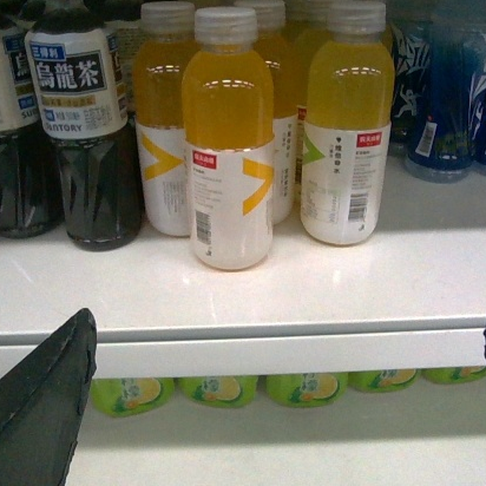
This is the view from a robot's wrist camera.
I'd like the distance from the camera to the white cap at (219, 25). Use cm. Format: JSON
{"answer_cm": 28.5}
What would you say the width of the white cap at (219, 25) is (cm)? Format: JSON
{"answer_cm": 2.4}
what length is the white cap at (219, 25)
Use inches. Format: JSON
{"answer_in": 1.5}
